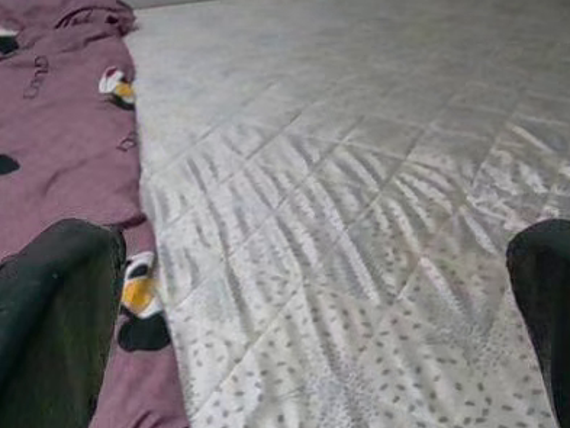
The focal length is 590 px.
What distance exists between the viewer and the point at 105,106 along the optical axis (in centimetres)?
89.5

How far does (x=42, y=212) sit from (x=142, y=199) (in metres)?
0.12

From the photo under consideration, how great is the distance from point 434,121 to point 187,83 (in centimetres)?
41.5

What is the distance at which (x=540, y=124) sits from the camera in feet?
2.83

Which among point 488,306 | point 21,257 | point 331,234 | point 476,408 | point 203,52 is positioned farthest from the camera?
point 203,52

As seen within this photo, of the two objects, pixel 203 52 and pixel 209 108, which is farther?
pixel 203 52

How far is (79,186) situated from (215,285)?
9.41 inches

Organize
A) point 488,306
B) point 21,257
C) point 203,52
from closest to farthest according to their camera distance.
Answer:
point 21,257
point 488,306
point 203,52

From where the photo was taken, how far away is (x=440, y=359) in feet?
1.75

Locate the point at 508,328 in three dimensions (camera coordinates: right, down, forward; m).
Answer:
(0.209, 0.107, 0.558)

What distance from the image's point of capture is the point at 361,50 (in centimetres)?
109.6

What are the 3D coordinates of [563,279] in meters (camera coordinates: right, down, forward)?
(0.041, 0.010, 0.087)

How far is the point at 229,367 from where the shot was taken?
53.2 centimetres

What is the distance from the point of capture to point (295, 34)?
1.17 meters

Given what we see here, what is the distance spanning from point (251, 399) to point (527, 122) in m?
0.60

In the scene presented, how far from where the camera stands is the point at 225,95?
0.96 m

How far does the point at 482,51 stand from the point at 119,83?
64.7 cm

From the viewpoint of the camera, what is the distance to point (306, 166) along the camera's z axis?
785 millimetres

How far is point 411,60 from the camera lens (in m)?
1.05

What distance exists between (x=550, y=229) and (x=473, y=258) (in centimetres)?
56.7

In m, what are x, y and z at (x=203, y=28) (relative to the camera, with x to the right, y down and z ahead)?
(-0.167, -0.382, 1.207)

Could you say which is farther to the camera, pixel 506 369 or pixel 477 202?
pixel 477 202

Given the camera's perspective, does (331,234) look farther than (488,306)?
Yes
